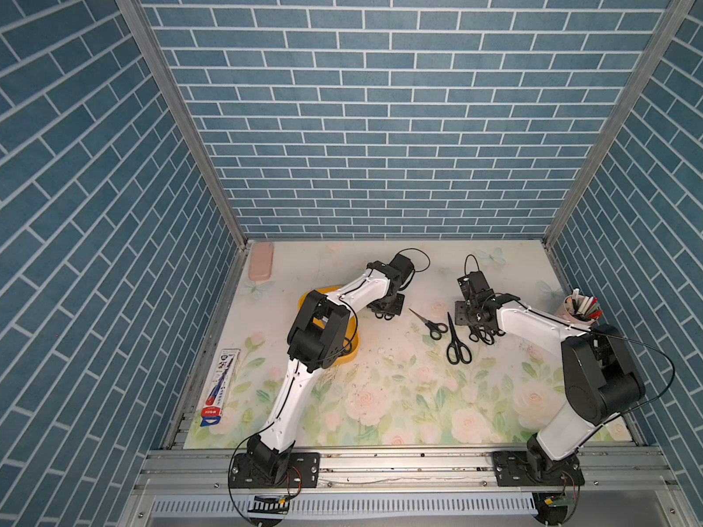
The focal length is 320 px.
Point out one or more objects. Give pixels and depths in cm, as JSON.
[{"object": "aluminium base rail", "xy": [367, 489], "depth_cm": 73.5}, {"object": "pink pencil case", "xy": [260, 261], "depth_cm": 113.6}]
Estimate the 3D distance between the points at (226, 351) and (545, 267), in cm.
109.7
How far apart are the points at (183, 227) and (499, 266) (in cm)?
102.4
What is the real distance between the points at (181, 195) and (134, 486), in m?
0.720
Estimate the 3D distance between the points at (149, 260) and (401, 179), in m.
0.739
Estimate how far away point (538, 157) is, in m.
1.012
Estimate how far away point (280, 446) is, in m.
0.638
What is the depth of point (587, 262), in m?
1.059
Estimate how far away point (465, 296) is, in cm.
78.4
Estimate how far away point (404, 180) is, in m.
1.071
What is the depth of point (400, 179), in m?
1.068
